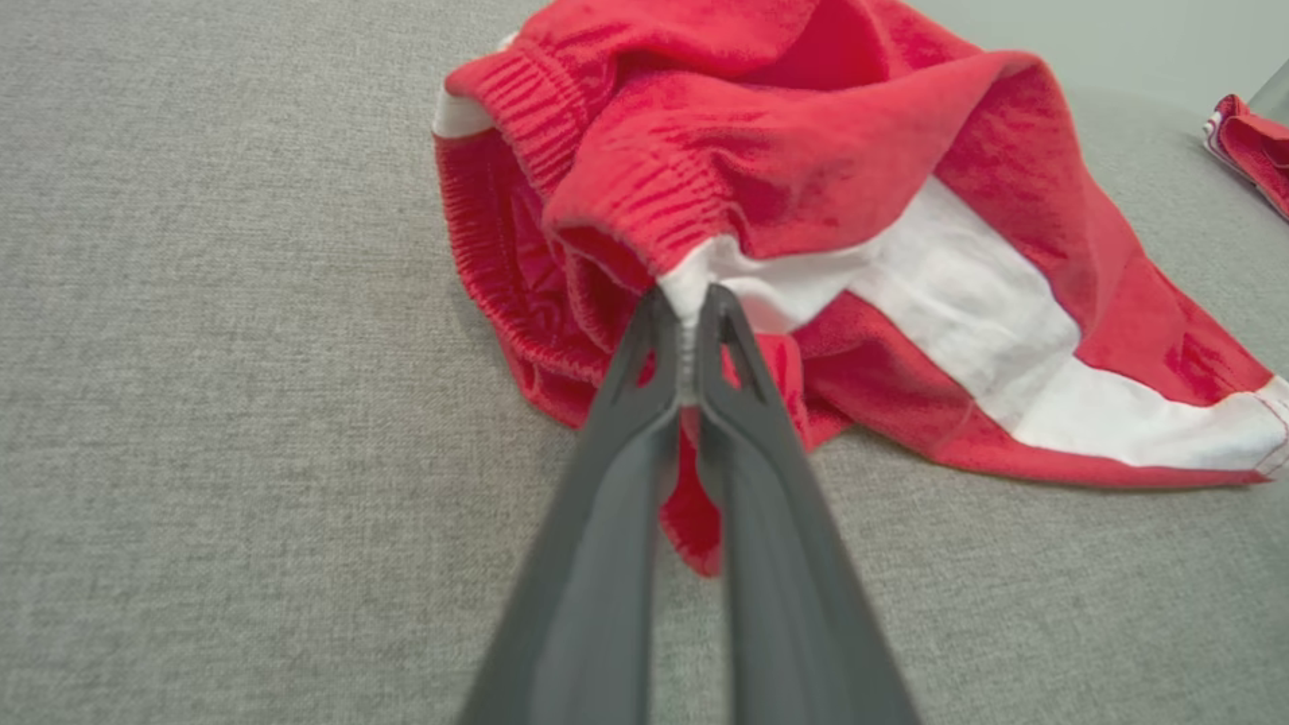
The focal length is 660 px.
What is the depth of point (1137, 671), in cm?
16.8
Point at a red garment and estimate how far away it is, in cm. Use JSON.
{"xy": [730, 127], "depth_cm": 11.1}
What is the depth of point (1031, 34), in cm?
81.2
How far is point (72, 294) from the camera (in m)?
0.156
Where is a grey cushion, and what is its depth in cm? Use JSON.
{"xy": [186, 457], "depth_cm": 13.9}
